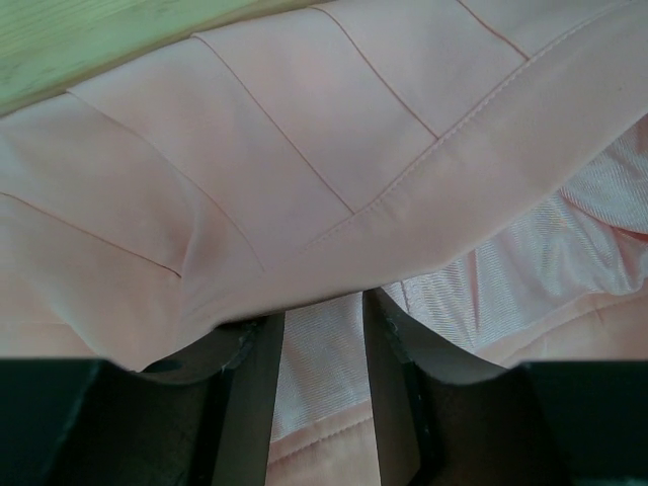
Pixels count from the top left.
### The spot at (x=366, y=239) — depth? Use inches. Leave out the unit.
5.6

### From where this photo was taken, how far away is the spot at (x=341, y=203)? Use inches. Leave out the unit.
5.8

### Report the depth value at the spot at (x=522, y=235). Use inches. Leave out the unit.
6.5

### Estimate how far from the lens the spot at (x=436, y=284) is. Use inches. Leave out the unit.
6.3

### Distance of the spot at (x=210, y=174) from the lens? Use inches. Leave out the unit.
6.2

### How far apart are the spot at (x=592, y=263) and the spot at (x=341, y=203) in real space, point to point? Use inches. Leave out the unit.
4.7

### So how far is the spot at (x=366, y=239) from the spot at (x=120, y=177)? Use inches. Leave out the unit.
3.9

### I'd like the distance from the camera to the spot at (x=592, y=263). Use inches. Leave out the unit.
6.9

